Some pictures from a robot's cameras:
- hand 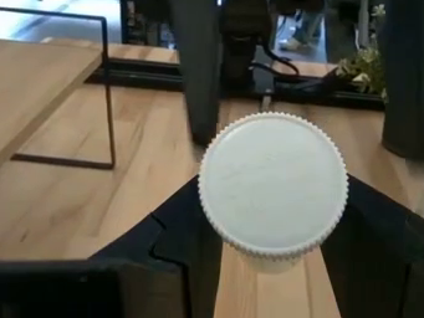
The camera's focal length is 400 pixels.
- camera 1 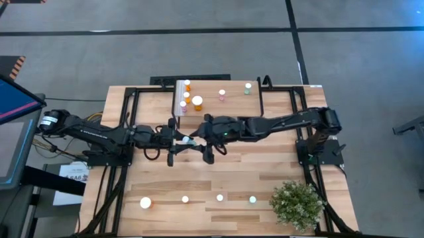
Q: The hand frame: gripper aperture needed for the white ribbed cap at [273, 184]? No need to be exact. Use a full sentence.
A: The true width of the white ribbed cap at [273, 184] is 27 mm.
